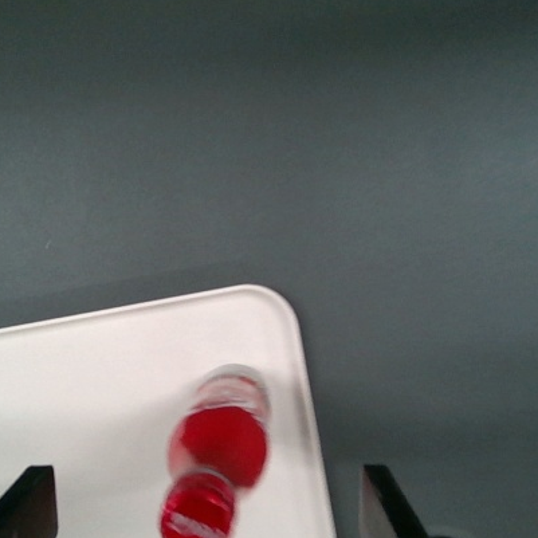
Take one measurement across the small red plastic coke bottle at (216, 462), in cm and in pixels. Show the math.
Actual size ≈ 4.6 cm
Edges: (171, 440), (255, 482)
Apparent size = √((255 − 171)² + (482 − 440)²) = 94 px
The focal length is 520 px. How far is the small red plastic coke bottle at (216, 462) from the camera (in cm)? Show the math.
Depth = focal length × actual size ÷ apparent size = 520 × 4.6 ÷ 94 = 25.4 cm
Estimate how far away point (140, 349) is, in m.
0.364
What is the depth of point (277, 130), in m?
0.352
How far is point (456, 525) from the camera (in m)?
0.358
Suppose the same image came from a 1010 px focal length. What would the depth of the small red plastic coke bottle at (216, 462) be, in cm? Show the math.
Depth = focal length × actual size ÷ apparent size = 1010 × 4.6 ÷ 94 = 49.4 cm
